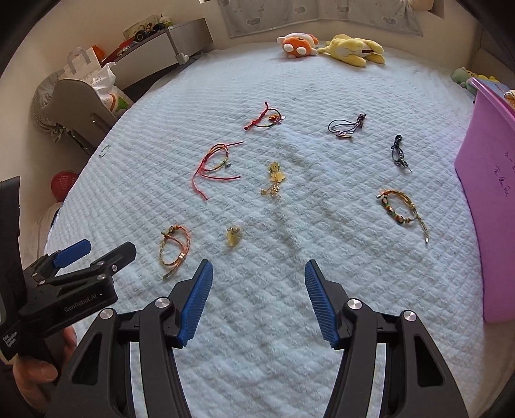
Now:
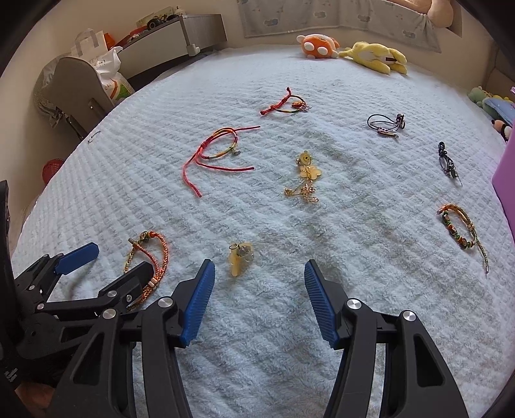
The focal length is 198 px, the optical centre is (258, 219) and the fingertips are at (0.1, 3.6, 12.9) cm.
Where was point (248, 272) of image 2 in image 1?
[239, 244]
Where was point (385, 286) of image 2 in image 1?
[324, 248]
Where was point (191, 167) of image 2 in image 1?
[198, 178]
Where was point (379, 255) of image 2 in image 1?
[321, 229]
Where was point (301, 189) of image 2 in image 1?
[271, 189]
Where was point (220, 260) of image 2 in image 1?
[222, 238]
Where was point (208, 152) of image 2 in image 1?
[208, 165]
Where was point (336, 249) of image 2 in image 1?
[290, 227]
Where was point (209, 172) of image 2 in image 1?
[210, 181]
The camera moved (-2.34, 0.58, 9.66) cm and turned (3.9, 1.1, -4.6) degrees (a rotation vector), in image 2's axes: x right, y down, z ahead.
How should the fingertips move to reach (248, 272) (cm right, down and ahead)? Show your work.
In image 1: (239, 244)
Lens distortion: small
Corrected for the turn = (239, 244) rotated by (-3.9, -1.1, 4.6) degrees = (232, 256)
Shift in x = 232 - 248 = -16 px
Pixels from centre = 232 - 258 = -26 px
Depth = (focal length × move right - pixels from centre × move ahead) / shift = (198 × (-2.34) - (-26) × 9.66) / (-16) = (-463.32 - (-251.16)) / (-16) = -212.16 / (-16) = 13.3 cm
Right of the camera = (x - centre x) × depth / focal length = (248 - 258) × 13.3 / 198 = -0.7 cm
Down from the camera = (y - centre y) × depth / focal length = (272 - 219) × 13.3 / 198 = 3.6 cm
From the fingertips = (right, down, depth) - fingertips = (-0.7, 3.6, 13.3) - (0.1, 3.6, 12.9) = (-0.8, 0.0, 0.4) cm
Between the fingers? yes
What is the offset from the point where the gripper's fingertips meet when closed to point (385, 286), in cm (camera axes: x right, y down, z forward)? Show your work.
In image 1: (324, 248)
Lens distortion: too large to triangulate
Depth ≈ 11.3 cm
Right of the camera ≈ 8.9 cm
Down from the camera ≈ 4.7 cm
From the fingertips = (right, down, depth) - fingertips = (8.9, 4.7, 11.3) - (0.1, 3.6, 12.9) = (8.8, 1.1, -1.6) cm
Between the fingers? no
